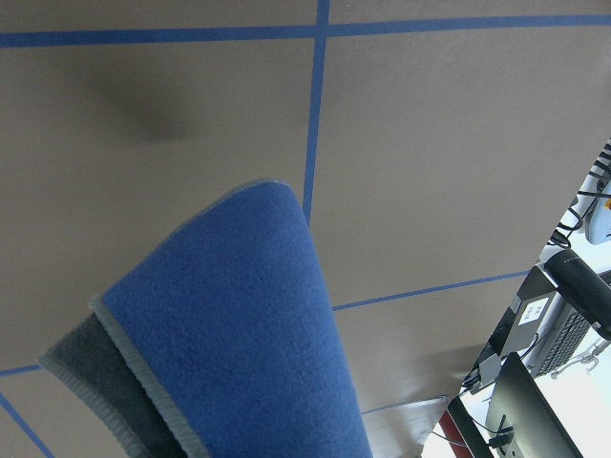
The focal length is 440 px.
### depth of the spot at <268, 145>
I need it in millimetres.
428mm

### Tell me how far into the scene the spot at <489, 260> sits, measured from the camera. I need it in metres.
0.676m

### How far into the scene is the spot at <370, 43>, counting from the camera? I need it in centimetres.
38.7cm

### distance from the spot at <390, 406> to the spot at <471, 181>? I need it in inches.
24.1in

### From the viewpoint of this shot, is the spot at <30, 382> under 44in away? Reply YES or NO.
YES

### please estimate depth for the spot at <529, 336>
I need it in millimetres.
1006mm

